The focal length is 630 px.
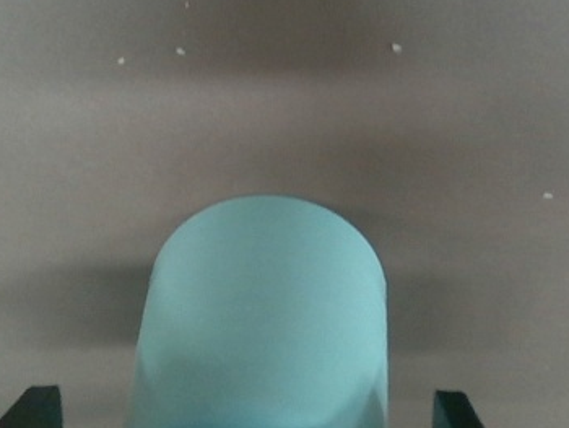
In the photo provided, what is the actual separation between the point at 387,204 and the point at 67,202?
0.319 ft

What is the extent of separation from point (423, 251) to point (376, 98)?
2.07 inches

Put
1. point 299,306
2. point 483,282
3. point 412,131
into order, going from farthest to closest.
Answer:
point 483,282, point 412,131, point 299,306

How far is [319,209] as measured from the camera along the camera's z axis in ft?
0.630

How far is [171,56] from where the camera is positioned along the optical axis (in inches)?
6.79

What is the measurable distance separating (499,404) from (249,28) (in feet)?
0.512

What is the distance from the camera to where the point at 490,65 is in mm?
172

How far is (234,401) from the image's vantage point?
0.127 metres

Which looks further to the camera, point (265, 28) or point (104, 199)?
point (104, 199)

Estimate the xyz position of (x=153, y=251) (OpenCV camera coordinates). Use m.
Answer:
(-0.041, 0.011, 0.200)

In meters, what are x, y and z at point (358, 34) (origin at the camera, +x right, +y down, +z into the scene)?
(0.020, -0.049, 0.169)

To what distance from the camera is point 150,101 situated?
17.8cm

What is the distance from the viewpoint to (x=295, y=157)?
0.185 metres

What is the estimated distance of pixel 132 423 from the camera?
13.7cm

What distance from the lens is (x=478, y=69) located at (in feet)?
0.568

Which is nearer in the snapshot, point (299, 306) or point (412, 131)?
point (299, 306)

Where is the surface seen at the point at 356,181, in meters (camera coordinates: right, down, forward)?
(0.022, -0.010, 0.188)

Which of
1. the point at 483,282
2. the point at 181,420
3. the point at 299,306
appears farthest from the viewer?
the point at 483,282

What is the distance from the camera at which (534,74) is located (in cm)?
17.3

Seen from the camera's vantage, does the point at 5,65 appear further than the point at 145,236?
No

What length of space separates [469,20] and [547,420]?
0.147 metres

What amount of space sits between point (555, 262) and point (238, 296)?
0.350 ft
